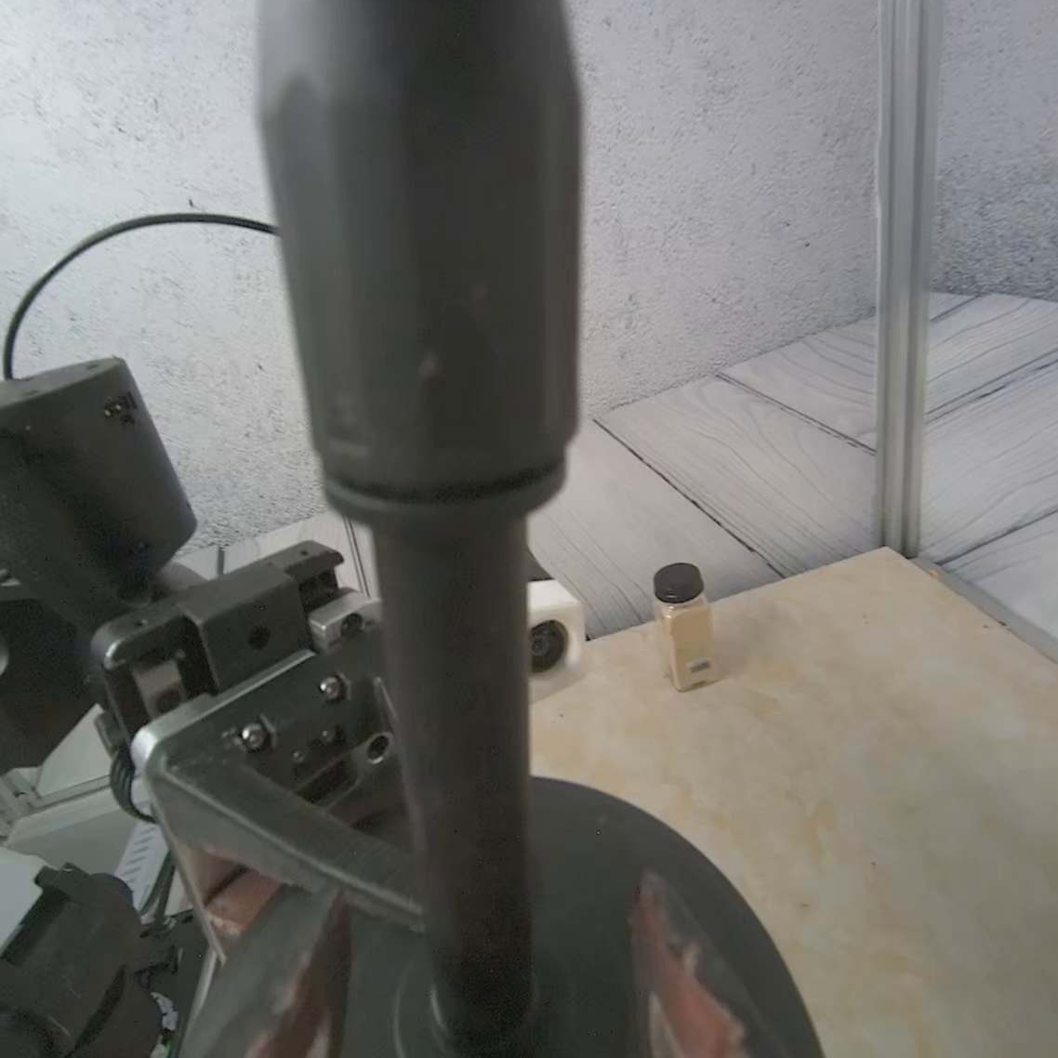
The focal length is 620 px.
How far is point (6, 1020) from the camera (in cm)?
34.0
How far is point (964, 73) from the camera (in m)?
0.489
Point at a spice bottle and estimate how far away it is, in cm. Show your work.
Pixel: (682, 610)
Endpoints: (675, 563), (693, 687)
Apparent span = √((693 − 675)² + (687 − 563)²) = 125 px
True span ≈ 11.3 cm
Depth = focal length × true span / apparent span = 620 × 11.3 / 125 = 56.0 cm
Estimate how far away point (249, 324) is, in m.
0.529
